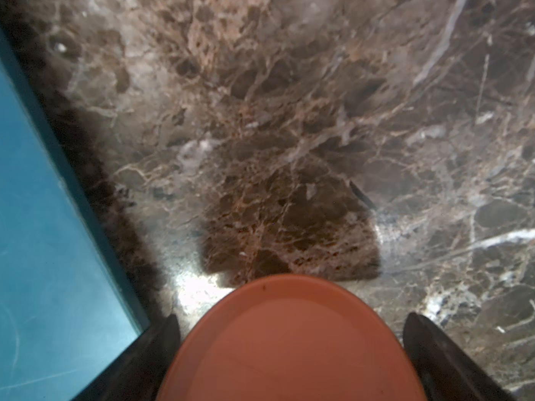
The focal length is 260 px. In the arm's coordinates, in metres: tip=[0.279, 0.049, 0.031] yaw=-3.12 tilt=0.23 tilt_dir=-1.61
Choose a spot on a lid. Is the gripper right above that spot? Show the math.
Lid: pixel (291, 343)
Going straight down, the gripper lands at: (288, 331)
Error right in the picture ~ 0.000 m
Error up in the picture ~ 0.013 m (measured parallel to the ground, though from here the point appears below the landing spot)
Picture right, in the arm's axes = (cos(yaw), sin(yaw)) = (cos(-3.12), sin(-3.12)) = (-1.000, -0.022)
Picture up, in the arm's axes = (-sin(yaw), cos(yaw)) = (0.022, -1.000)
Move = error right * picture right + error up * picture up = 0.000 * (-1.000, -0.022) + 0.013 * (0.022, -1.000) = (0.000, -0.013) m
Goal = tip + move = (0.279, 0.049) + (0.000, -0.013) = (0.279, 0.036) m
Distance to move = sqrt(0.000**2 + (-0.013)**2) = 0.013 m
Lined up (within 0.02 m)? 0.013 < 0.02, so yes
